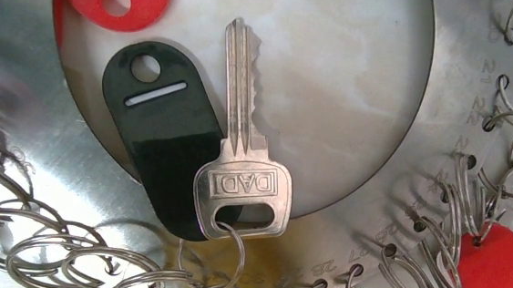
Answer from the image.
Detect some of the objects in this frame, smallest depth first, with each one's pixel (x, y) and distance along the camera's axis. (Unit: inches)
1. black plastic key tag: [169, 128]; 3.3 in
2. silver metal key: [243, 173]; 3.5 in

